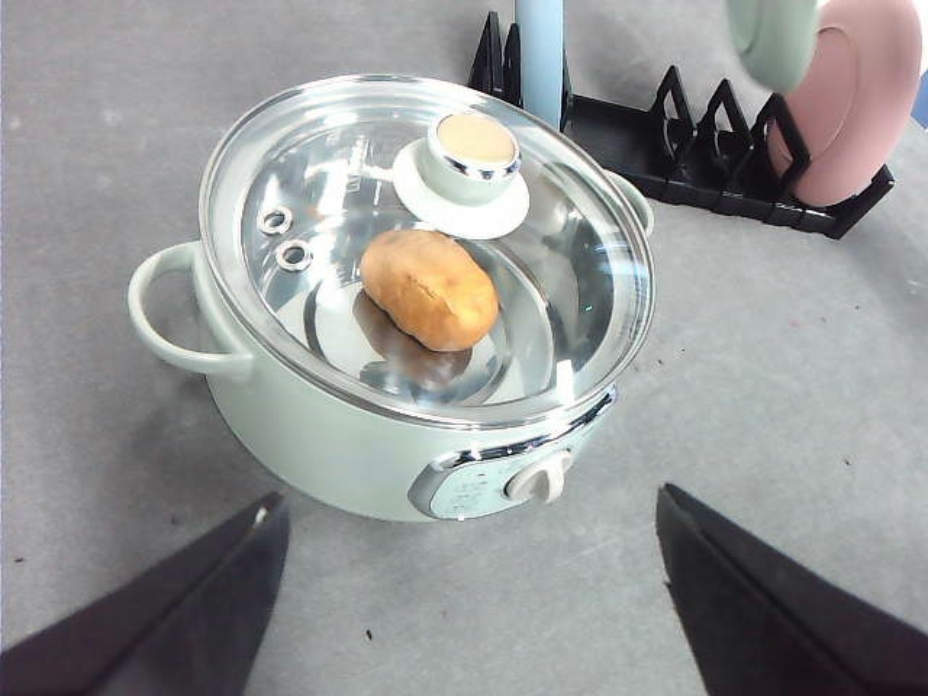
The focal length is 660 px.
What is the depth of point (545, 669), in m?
0.376
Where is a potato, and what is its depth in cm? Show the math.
Pixel: (421, 276)
Edge pixels: (380, 234), (479, 339)
Apparent span = √((479 - 380)² + (339 - 234)²) = 144 px
True span ≈ 9.0 cm
Distance from the camera = focal length × true span / apparent span = 660 × 9.0 / 144 = 41.2 cm
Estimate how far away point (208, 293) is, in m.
0.310
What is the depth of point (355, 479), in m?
0.330
